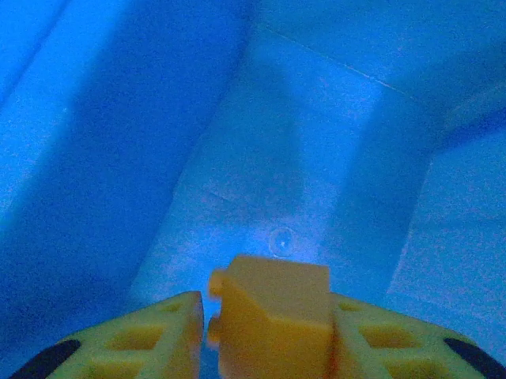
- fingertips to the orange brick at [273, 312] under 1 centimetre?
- No.
